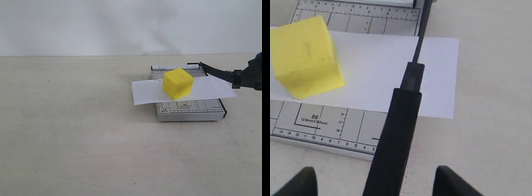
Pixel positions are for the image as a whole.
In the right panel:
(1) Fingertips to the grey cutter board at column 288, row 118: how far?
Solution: 21.2 cm
